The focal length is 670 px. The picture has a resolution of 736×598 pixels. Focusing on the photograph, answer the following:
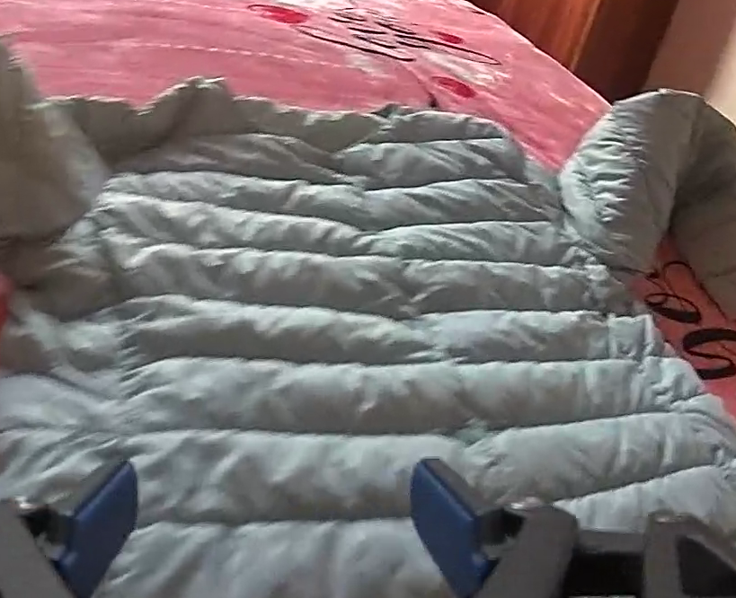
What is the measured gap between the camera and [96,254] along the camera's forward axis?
0.34 m

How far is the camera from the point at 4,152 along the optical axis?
1.104 feet

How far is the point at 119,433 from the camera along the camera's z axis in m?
0.27

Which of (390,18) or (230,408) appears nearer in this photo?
(230,408)

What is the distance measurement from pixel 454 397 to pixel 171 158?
26.4 cm

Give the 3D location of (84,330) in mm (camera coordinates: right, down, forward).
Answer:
(-135, 15, 302)

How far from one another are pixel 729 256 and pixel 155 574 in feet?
1.79

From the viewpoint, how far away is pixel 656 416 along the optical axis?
35.6 cm

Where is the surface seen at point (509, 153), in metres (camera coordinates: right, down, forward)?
(0.121, -0.122, 0.552)

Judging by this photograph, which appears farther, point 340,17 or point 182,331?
point 340,17

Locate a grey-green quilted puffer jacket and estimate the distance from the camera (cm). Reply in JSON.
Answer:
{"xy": [316, 313], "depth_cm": 33.9}

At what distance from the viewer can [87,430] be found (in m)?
0.27

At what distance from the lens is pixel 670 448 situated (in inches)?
13.21

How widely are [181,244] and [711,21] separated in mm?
1900

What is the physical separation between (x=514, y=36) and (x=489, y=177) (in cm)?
72.2

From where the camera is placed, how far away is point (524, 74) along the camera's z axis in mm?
903

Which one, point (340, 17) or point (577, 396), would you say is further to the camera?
point (340, 17)

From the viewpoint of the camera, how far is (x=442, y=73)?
2.649 ft
